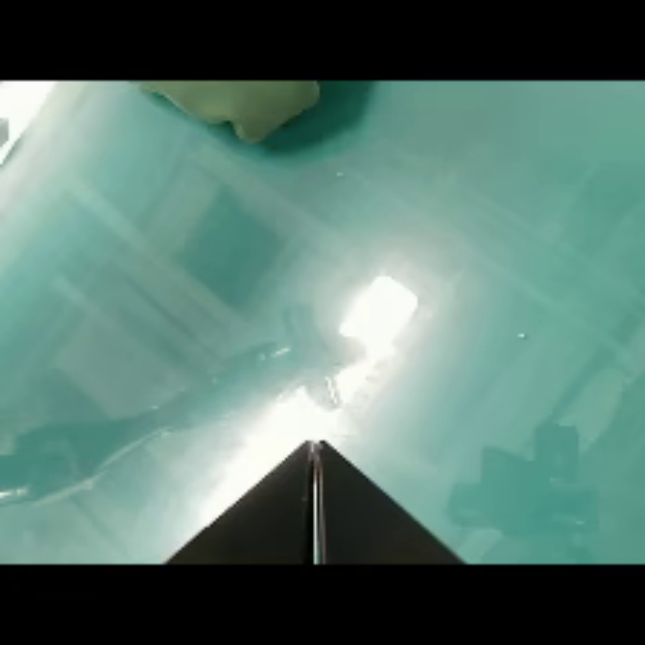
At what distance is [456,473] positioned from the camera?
34.4 centimetres

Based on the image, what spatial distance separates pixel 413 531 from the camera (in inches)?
4.54

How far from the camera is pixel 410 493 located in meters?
0.349

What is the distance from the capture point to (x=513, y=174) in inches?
13.84

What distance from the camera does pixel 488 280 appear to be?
352mm

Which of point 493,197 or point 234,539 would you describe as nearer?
point 234,539

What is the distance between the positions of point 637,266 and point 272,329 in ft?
0.629

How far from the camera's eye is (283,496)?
5.15 inches

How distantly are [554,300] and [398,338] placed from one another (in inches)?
3.19

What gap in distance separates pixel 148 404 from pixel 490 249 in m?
0.215

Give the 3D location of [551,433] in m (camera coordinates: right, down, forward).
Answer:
(0.136, 0.038, 0.332)

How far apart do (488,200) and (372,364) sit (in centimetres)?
10.8

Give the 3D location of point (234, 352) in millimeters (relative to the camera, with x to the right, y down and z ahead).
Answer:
(-27, -3, 387)

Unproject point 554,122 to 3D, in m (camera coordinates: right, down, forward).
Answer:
(0.143, -0.123, 0.346)

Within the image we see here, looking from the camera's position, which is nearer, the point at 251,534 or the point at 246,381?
the point at 251,534

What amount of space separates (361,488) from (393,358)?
231mm

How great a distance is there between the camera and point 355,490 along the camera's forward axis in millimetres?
133

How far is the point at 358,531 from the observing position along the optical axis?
0.115m

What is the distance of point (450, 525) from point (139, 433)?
0.186m

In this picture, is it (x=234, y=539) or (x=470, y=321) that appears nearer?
(x=234, y=539)

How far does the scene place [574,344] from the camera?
33.5 centimetres
